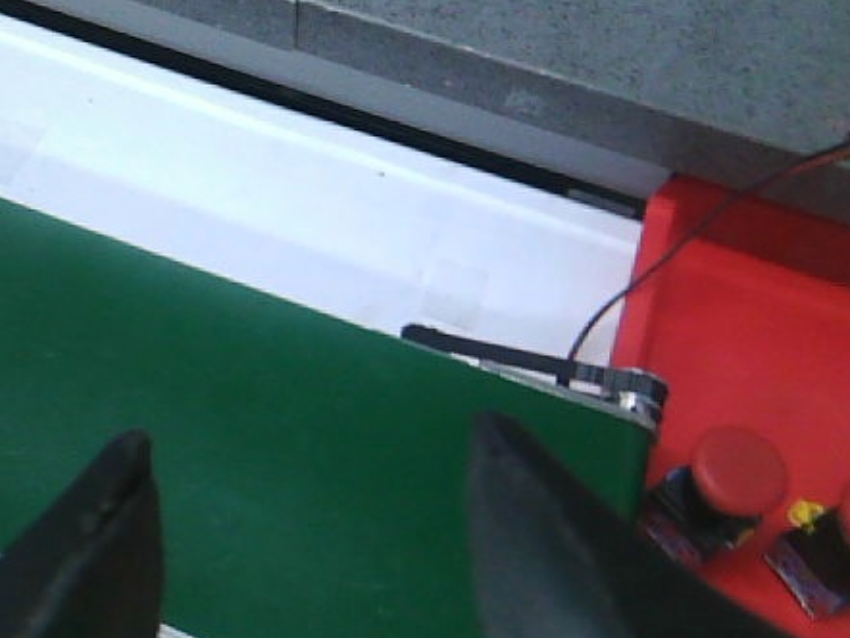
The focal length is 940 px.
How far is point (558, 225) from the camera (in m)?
0.539
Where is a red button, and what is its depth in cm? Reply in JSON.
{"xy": [737, 466], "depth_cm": 37.7}
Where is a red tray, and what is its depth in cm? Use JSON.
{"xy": [779, 327], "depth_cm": 50.2}
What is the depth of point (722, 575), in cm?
42.7
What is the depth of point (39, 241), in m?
0.442
